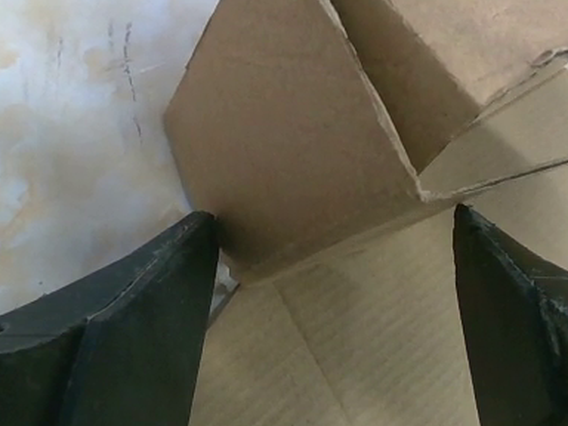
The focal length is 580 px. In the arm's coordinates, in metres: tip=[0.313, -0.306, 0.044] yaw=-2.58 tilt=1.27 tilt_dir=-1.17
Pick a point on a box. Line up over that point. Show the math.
Box: at (377, 82)
Going straight down, the gripper lands at: (289, 244)
Error right in the picture ≈ -0.022 m, after correcting for the viewing angle (in raw pixels, the point is right of the landing spot)
Error up in the picture ≈ 0.009 m
Picture right, in the arm's axes = (cos(yaw), sin(yaw)) = (cos(-2.58), sin(-2.58)) = (-0.846, -0.533)
Picture up, in the arm's axes = (-sin(yaw), cos(yaw)) = (0.533, -0.846)
Move = error right × picture right + error up × picture up = -0.022 × (-0.846, -0.533) + 0.009 × (0.533, -0.846) = (0.023, 0.004) m
New position = tip + move = (0.313, -0.306) + (0.023, 0.004) = (0.336, -0.302) m
Distance to move = √(0.023² + 0.004²) = 0.023 m
Already lined up (within 0.02 m)? 0.023 ≥ 0.02, so no
